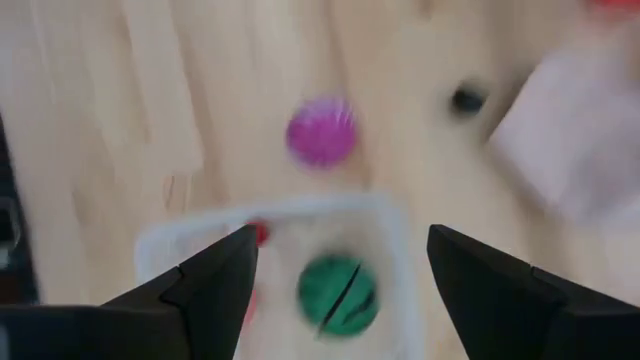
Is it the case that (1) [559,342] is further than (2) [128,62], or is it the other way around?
(2) [128,62]

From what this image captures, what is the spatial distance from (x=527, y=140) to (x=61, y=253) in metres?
0.410

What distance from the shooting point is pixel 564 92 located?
0.768ft

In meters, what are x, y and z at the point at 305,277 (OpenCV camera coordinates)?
(-0.008, 0.067, 0.232)

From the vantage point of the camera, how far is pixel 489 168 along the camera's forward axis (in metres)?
0.263

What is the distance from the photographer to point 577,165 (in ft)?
0.767

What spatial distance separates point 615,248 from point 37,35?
53.0 centimetres

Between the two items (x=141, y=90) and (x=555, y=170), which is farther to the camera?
(x=141, y=90)

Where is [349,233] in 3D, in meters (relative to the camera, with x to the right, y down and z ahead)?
(0.028, 0.043, 0.276)

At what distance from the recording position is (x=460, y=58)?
260 millimetres

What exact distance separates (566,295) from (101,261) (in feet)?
1.133

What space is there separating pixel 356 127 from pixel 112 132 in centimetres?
21.9

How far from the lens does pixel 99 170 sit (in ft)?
0.972

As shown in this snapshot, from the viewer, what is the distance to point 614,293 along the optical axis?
261 millimetres

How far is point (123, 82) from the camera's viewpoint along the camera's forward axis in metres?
0.291

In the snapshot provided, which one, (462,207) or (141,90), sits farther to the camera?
(141,90)

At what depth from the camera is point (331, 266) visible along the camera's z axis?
23.0 cm

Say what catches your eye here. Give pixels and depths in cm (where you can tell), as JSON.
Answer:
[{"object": "clear tupperware", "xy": [390, 214]}, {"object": "green round ball", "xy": [339, 293], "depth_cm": 21.7}, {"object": "purple fruit", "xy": [320, 132], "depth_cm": 23.1}]
